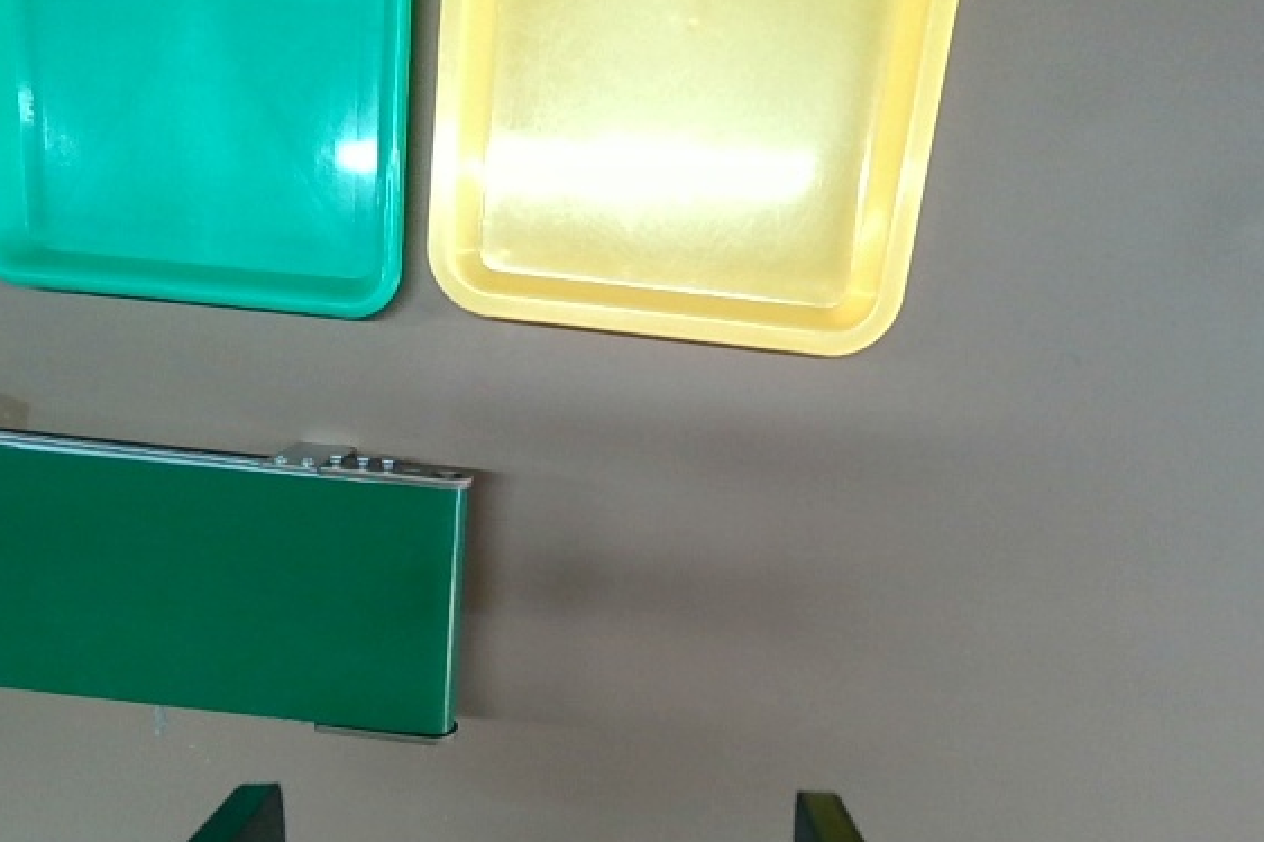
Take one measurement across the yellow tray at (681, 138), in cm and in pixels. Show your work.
Actual size ~ 26.7 cm
Edges: (437, 128), (928, 156)
Apparent size = sqrt((928 - 437)**2 + (156 - 128)**2) = 492 px
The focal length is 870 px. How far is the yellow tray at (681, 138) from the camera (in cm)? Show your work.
Depth = focal length * actual size / apparent size = 870 * 26.7 / 492 = 47.2 cm
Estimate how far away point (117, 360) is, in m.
0.53
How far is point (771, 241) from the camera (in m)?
0.50
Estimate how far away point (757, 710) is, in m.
0.57
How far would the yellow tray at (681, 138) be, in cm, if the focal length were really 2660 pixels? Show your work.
Depth = focal length * actual size / apparent size = 2660 * 26.7 / 492 = 144.4 cm
